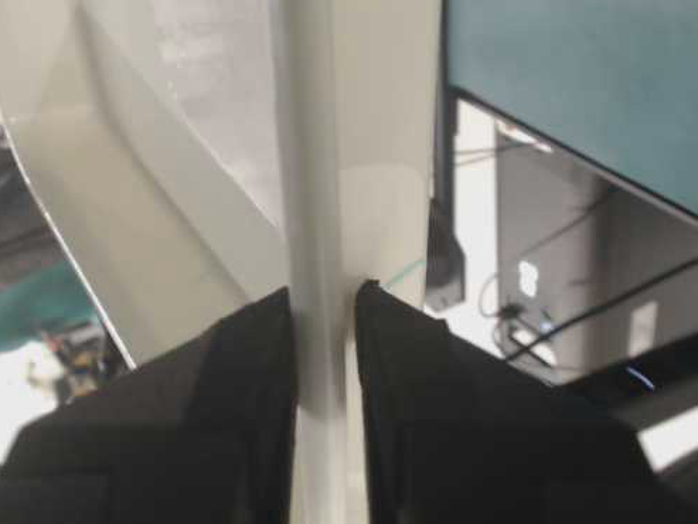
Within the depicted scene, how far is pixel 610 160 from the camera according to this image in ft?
2.597

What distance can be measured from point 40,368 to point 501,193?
3.558m

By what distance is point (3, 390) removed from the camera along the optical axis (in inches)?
172.20

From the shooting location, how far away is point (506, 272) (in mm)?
1500

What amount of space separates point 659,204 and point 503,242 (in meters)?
0.704

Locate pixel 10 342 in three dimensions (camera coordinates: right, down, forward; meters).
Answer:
(-1.311, 0.309, 3.503)

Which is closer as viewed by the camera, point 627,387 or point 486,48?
point 627,387

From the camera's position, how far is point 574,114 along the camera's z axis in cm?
80.9

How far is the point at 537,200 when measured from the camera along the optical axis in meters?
1.341

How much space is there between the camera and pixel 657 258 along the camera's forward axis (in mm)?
1180

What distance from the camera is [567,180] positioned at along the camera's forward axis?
126.1 centimetres

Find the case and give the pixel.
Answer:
[172, 129]

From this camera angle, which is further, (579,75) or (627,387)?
(579,75)

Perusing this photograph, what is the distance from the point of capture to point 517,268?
146.4 centimetres

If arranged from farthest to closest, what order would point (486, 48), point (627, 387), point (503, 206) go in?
point (503, 206) > point (486, 48) > point (627, 387)

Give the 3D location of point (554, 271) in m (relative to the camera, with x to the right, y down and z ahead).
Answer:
(0.304, 0.014, 1.381)

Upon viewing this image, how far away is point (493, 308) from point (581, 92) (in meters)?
0.826

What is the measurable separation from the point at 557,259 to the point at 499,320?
23.9cm
